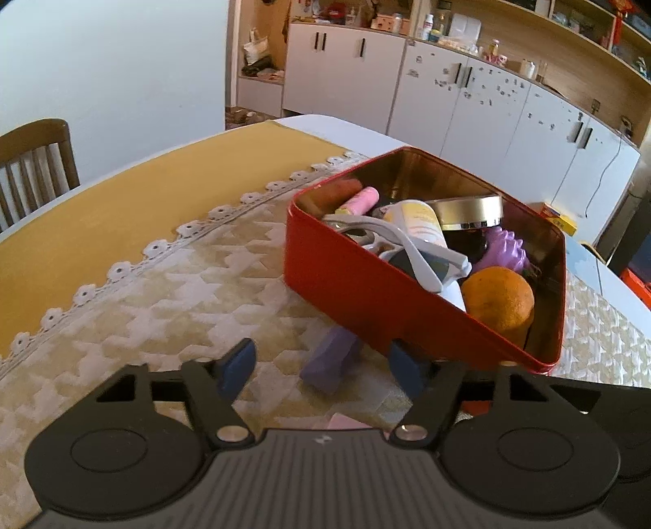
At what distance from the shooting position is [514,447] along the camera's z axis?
46 mm

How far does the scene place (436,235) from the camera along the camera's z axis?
0.192m

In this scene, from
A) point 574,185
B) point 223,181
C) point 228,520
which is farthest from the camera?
point 574,185

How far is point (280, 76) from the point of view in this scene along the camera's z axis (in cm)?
229.7

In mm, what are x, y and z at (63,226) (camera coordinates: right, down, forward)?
(-267, -47, 225)

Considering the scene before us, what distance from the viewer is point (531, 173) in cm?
149.5

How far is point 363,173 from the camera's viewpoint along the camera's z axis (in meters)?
0.238

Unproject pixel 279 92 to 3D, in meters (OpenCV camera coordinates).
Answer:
(-0.386, -1.575, 2.324)

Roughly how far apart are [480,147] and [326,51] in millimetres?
1311

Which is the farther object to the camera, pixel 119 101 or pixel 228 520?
pixel 119 101

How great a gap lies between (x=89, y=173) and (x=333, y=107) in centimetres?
185.5

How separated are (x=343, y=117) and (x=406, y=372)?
7.676ft

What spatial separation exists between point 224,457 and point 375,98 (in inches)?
88.25

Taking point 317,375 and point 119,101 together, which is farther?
point 119,101

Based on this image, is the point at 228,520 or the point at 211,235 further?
the point at 211,235

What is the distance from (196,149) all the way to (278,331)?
29.7 cm

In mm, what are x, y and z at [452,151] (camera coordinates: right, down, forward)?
(846, -787, 1763)

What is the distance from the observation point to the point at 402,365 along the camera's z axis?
0.114 m

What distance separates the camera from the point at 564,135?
4.042 ft

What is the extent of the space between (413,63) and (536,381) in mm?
2087

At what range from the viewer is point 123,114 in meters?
0.761

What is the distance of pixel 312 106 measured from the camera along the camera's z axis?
2208 millimetres

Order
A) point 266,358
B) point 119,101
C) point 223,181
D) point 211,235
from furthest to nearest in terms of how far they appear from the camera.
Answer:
point 119,101 > point 223,181 > point 211,235 > point 266,358
